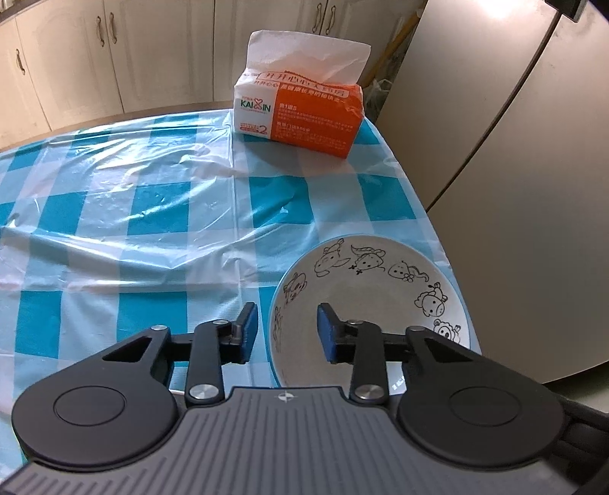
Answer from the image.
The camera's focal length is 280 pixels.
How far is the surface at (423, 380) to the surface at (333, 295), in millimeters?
102 mm
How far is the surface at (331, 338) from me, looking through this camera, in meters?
0.096 m
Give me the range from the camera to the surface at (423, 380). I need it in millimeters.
61 mm
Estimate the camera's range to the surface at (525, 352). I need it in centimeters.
36.9 cm
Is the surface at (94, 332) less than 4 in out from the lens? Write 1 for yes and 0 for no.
0
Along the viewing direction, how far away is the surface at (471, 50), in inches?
15.6 in
